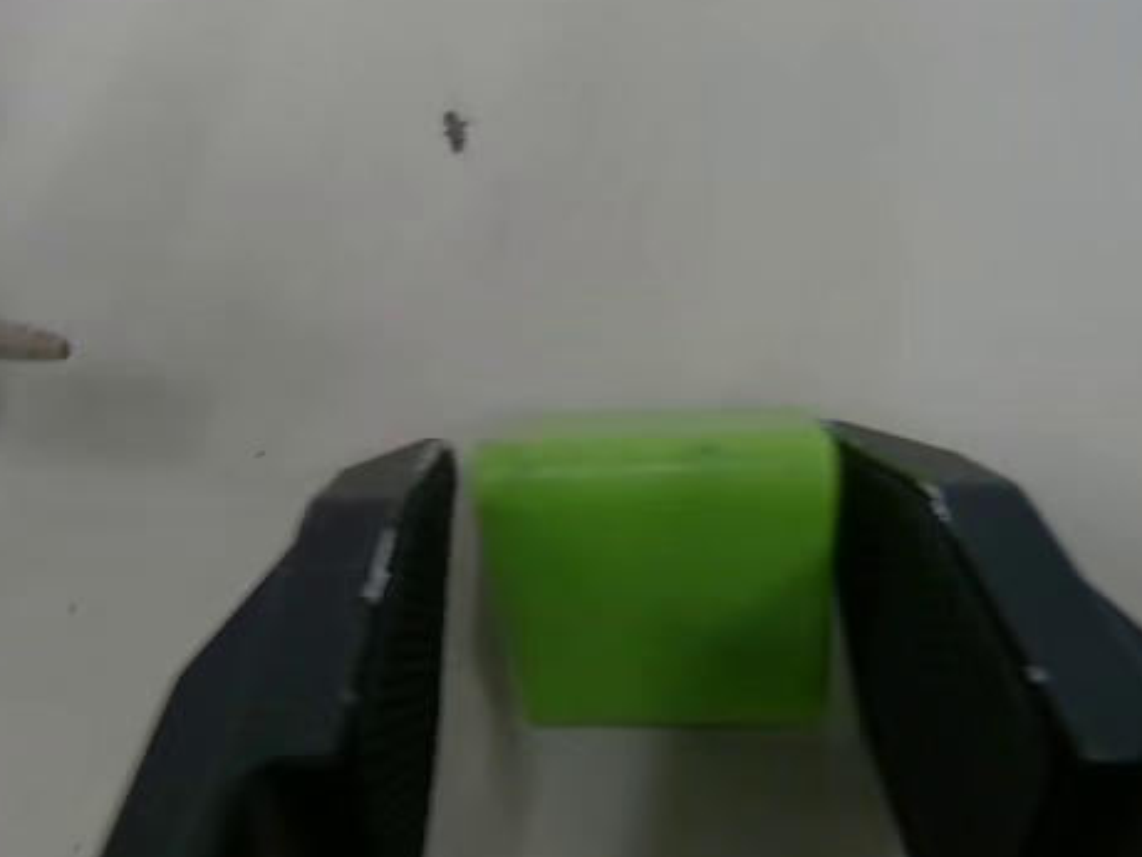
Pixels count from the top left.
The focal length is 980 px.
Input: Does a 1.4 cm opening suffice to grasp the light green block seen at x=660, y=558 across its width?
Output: no
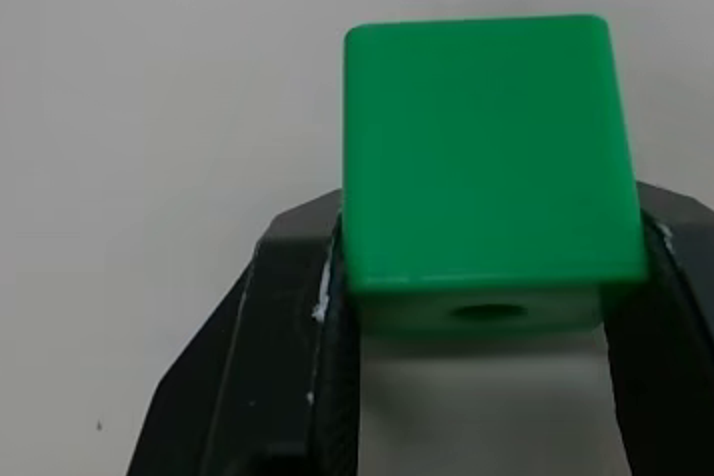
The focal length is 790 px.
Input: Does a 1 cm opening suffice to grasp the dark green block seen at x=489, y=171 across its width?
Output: no
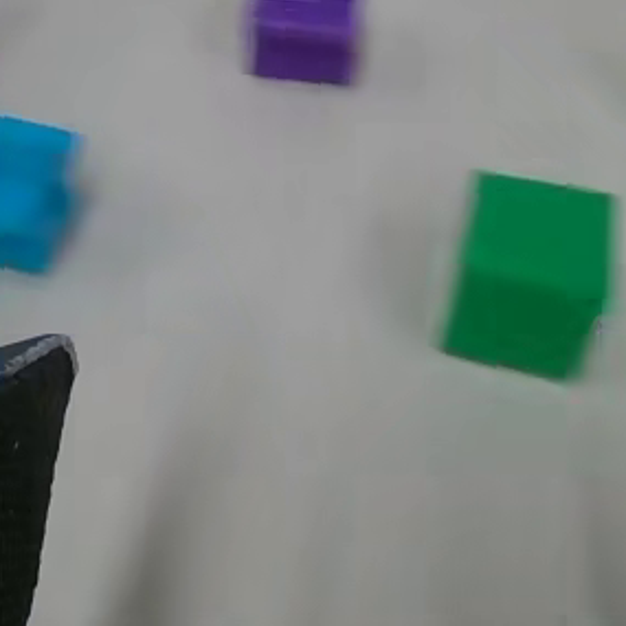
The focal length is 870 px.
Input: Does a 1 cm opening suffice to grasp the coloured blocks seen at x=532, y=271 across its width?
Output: no
